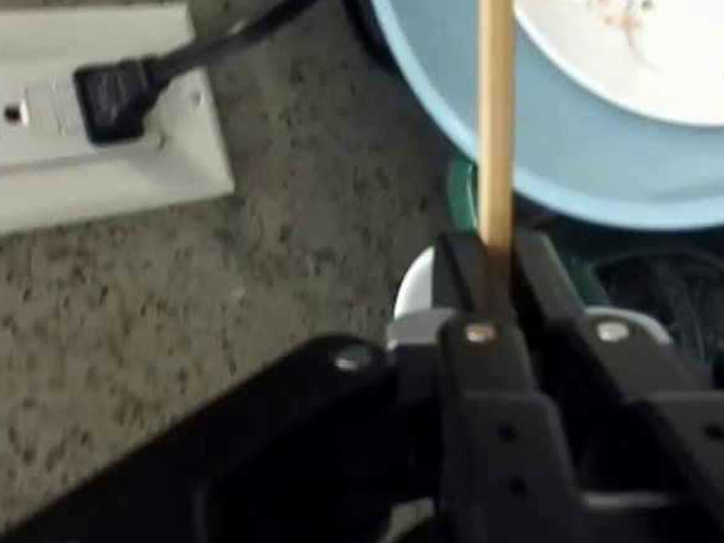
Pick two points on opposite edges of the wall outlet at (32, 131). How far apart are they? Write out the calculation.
Actual size ≈ 6.8 cm
Edges: (12, 12), (49, 224)
Apparent size = sqrt((49 - 12)^2 + (224 - 12)^2) = 215 px
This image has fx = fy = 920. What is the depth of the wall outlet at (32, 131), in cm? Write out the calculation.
Depth = focal length * actual size / apparent size = 920 * 6.8 / 215 = 29.1 cm
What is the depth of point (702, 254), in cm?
30.1
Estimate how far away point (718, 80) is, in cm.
25.4
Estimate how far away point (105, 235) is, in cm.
29.0
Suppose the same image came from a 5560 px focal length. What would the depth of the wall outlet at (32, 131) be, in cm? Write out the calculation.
Depth = focal length * actual size / apparent size = 5560 * 6.8 / 215 = 175.9 cm
